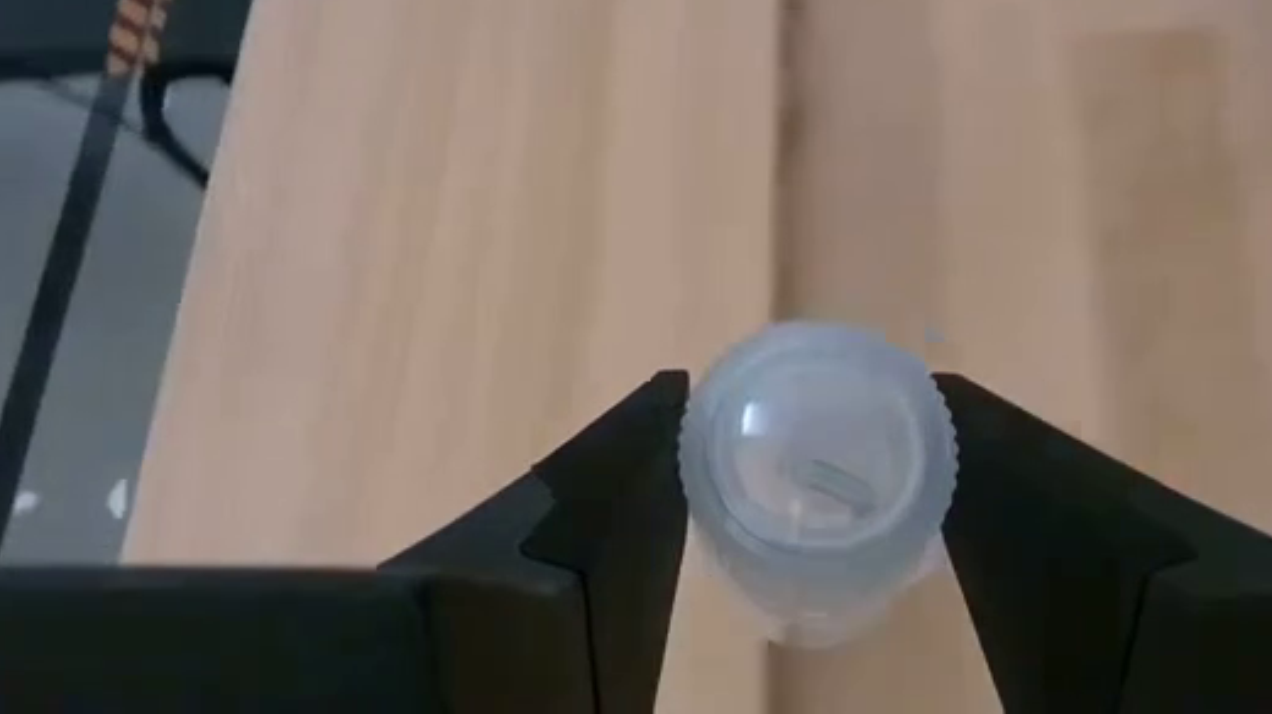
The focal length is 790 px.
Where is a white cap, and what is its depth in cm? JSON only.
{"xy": [818, 446], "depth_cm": 8.3}
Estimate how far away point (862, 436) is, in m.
0.083
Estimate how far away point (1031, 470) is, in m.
0.076
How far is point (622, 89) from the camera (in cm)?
25.1
